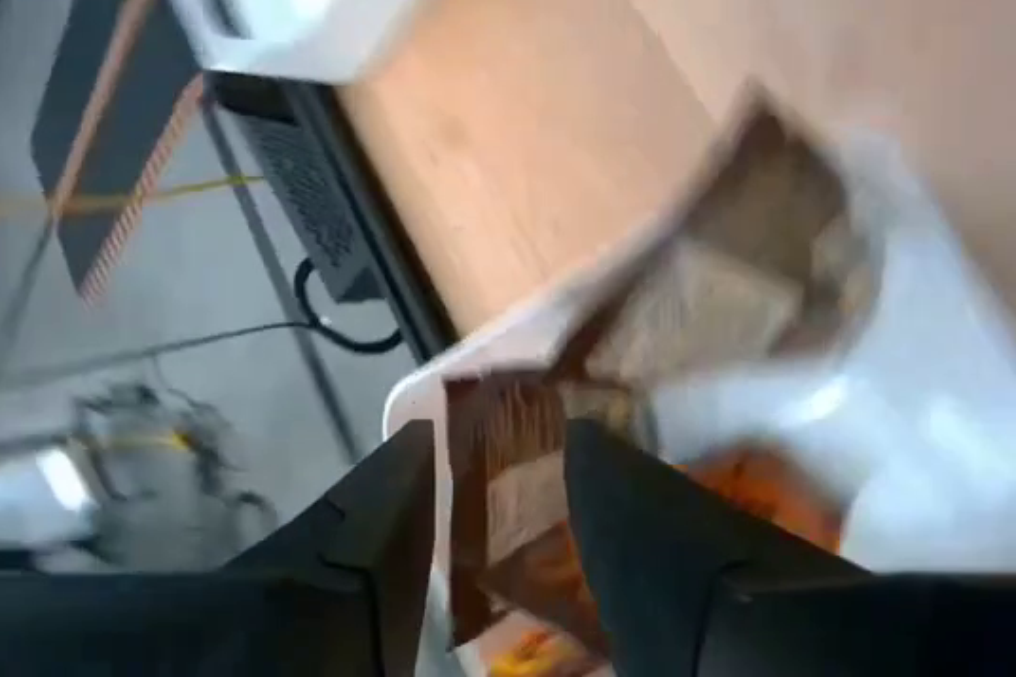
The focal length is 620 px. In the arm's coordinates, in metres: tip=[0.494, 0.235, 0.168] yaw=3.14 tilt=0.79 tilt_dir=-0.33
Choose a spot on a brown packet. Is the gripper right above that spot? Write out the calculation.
Brown packet: pixel (507, 505)
Spot straight below the gripper: (738, 372)
Gap right in the picture ~ -0.052 m
Gap up in the picture ~ -0.042 m
Picture right, in the arm's axes = (cos(yaw), sin(yaw)) = (cos(3.14), sin(3.14)) = (-1.000, 0.002)
Picture up, in the arm's axes = (-sin(yaw), cos(yaw)) = (-0.002, -1.000)
Move = gap right * picture right + gap up * picture up = -0.052 * (-1.000, 0.002) + (-0.042) * (-0.002, -1.000) = (0.052, 0.042) m
New position = tip + move = (0.494, 0.235) + (0.052, 0.042) = (0.546, 0.277) m
Distance to move = sqrt(0.052**2 + 0.042**2) = 0.067 m
Lined up (within 0.02 m)? 0.067 >= 0.02, so no
